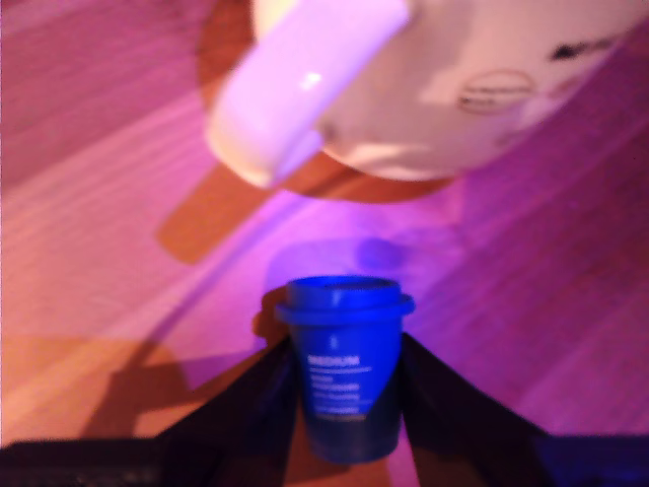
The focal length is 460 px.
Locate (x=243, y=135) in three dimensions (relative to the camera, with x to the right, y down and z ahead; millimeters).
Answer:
(-12, -16, 70)

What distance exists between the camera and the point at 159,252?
13.1cm

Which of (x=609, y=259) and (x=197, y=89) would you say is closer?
(x=197, y=89)

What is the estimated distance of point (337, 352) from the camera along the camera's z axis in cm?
10.6

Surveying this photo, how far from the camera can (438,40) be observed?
81 millimetres

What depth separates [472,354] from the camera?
0.485ft

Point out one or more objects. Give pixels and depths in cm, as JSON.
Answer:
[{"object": "blue capsule", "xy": [344, 366], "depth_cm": 10.7}]

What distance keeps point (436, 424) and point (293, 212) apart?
0.245 feet

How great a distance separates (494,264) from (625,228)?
0.056 m

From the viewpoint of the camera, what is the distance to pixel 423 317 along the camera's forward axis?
146 millimetres

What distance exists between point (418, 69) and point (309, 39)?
28mm

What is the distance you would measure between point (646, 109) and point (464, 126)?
0.124 metres

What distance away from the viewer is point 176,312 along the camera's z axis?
129 mm

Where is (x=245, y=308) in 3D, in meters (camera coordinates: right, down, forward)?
(-0.022, 0.019, 0.134)

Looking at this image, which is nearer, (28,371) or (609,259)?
(28,371)

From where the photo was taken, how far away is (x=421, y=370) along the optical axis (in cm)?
10.5

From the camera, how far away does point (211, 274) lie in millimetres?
133

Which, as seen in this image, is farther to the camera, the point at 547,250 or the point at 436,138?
the point at 547,250
